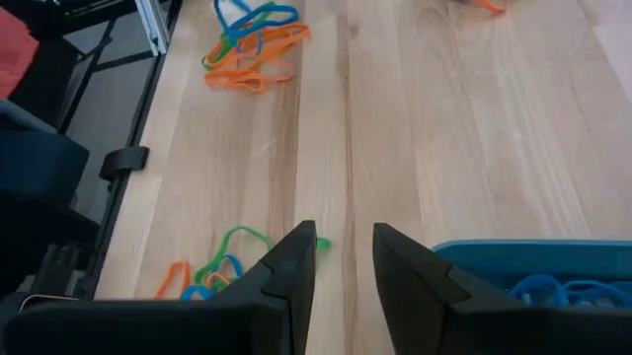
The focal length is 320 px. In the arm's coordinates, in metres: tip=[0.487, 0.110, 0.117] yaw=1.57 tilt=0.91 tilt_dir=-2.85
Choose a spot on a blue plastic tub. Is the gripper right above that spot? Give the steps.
Blue plastic tub: pixel (501, 261)
Going straight down, the gripper lands at: (396, 289)
Offset right in the picture ≈ 0.058 m
Offset up in the picture ≈ 0.004 m
Picture right, in the arm's axes = (cos(yaw), sin(yaw)) = (cos(1.57), sin(1.57)) = (0.001, 1.000)
Picture up, in the arm's axes = (-sin(yaw), cos(yaw)) = (-1.000, 0.001)
Move = offset right · picture right + offset up · picture up = 0.058 · (0.001, 1.000) + 0.004 · (-1.000, 0.001) = (-0.004, 0.058) m
Target = tip + move = (0.487, 0.110) + (-0.004, 0.058) = (0.483, 0.168) m
Length of the move = √((-0.004)² + 0.058²) = 0.058 m
Lined up (within 0.02 m)? 0.058 ≥ 0.02, so no
